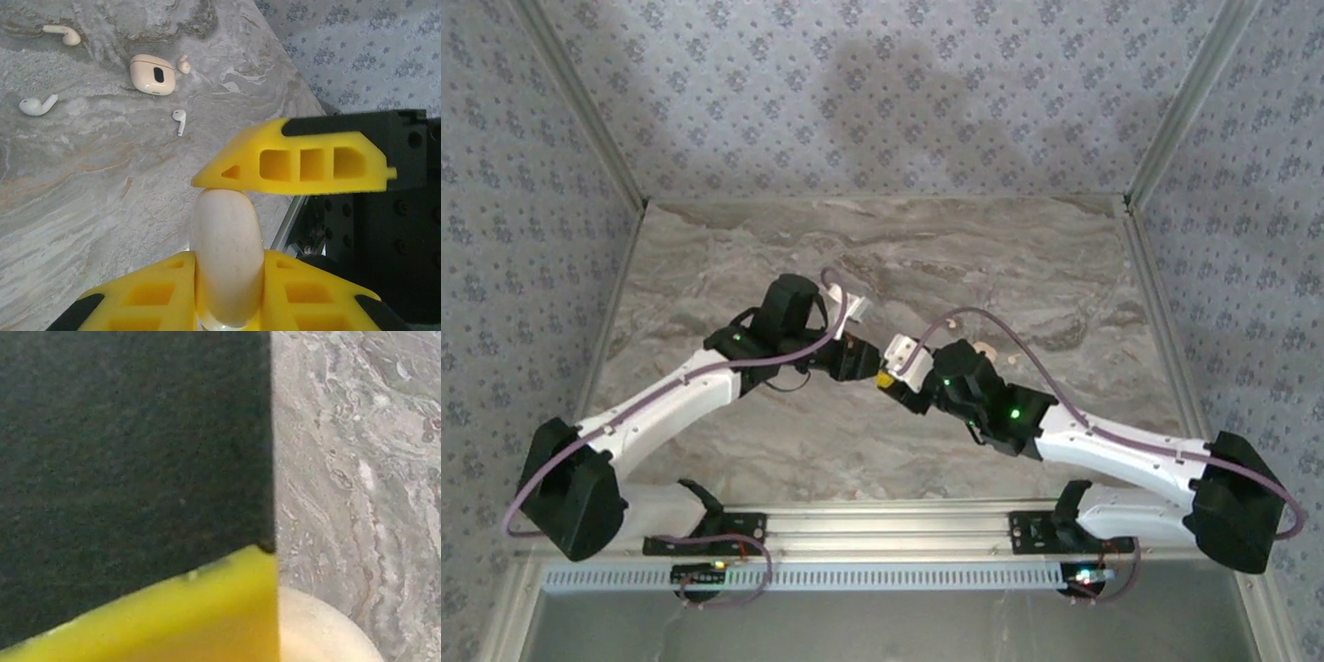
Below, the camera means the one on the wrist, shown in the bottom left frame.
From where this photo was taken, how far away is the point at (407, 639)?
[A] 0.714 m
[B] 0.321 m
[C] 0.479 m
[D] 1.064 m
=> [B]
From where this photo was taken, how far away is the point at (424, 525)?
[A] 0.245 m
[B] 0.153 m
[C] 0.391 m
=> [C]
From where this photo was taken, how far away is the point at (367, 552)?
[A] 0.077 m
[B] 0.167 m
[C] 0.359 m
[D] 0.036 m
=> [C]
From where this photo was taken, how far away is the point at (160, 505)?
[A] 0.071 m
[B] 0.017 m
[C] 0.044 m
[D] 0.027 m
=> [C]
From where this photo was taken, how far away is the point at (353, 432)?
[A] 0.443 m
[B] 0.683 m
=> [A]
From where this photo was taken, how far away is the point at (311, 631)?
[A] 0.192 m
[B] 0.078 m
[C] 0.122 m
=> [B]
